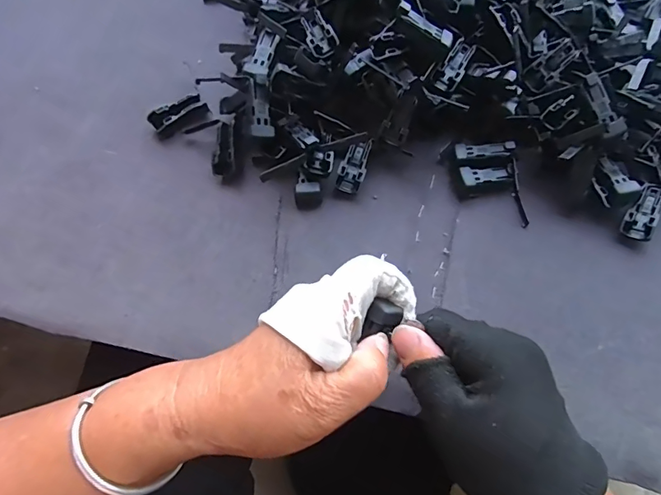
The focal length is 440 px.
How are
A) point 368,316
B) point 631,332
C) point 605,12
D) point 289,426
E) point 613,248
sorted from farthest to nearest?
point 605,12 > point 613,248 > point 631,332 > point 368,316 > point 289,426

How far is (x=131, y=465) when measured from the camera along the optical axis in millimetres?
209

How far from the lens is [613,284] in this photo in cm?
30.1

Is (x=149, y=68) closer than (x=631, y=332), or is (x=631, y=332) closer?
(x=631, y=332)

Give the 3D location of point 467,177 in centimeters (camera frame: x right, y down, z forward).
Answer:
(10.5, -5.4, 32.8)

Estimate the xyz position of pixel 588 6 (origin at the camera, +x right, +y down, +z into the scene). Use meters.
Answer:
(0.218, -0.204, 0.354)

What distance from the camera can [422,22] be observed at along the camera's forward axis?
0.315m

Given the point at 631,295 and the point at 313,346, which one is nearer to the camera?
the point at 313,346

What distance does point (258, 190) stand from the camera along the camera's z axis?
353 mm

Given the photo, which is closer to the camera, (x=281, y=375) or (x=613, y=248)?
(x=281, y=375)

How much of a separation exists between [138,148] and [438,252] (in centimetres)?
26.0

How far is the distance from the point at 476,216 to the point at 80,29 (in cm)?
41.1

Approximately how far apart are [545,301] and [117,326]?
0.295m

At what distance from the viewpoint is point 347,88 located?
1.182 ft

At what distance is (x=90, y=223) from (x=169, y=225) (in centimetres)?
5.9

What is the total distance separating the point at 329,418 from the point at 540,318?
17.6cm

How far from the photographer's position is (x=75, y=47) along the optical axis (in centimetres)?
43.0

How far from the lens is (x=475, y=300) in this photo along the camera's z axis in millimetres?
302

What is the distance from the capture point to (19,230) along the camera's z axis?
345 millimetres

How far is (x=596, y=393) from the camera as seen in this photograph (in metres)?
0.267

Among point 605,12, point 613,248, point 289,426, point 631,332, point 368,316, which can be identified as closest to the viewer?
point 289,426

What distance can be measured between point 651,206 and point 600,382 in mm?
142

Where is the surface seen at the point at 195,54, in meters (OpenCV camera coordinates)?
(-0.125, -0.181, 0.425)
